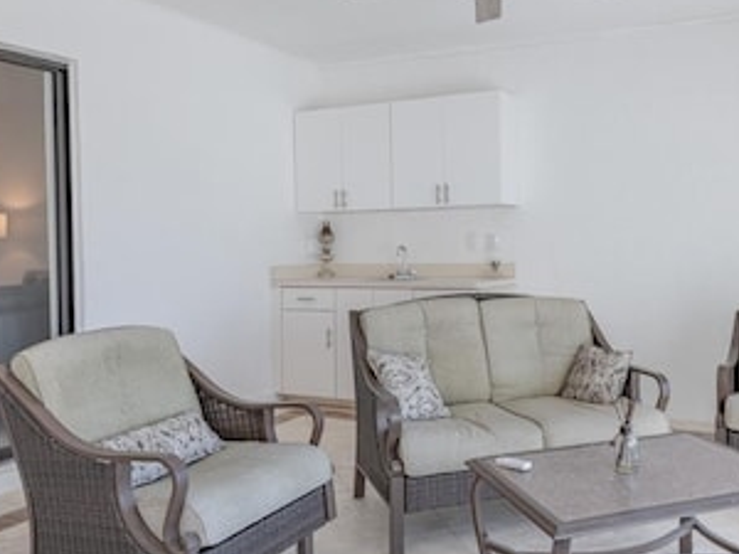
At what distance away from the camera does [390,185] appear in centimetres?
549

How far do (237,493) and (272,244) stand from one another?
336 centimetres

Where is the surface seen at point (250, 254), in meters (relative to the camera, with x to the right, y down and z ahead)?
(-0.82, -0.17, 5.51)

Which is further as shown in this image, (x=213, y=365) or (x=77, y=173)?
(x=213, y=365)

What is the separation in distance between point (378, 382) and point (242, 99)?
2.82m

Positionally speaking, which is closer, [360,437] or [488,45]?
[360,437]

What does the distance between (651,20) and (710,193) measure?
118cm

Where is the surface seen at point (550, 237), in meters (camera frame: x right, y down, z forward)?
(1.29, -0.28, 5.11)

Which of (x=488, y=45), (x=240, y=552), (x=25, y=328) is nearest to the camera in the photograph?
(x=240, y=552)

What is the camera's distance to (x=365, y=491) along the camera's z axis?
3824mm

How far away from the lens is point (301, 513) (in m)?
2.81

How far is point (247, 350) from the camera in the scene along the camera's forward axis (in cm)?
553

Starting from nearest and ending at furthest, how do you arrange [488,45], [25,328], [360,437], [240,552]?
[240,552], [360,437], [25,328], [488,45]

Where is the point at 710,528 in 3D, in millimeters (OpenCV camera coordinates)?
(1497, 1097, 3136)

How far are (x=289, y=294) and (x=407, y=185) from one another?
3.97ft

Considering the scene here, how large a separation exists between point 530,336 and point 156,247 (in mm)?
2345

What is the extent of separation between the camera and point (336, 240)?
605 centimetres

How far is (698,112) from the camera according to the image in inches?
178

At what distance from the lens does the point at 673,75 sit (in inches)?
181

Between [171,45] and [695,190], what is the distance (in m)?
3.45

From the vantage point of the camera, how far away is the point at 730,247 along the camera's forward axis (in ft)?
14.7

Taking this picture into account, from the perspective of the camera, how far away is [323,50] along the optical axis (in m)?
5.59

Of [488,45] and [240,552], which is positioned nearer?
[240,552]
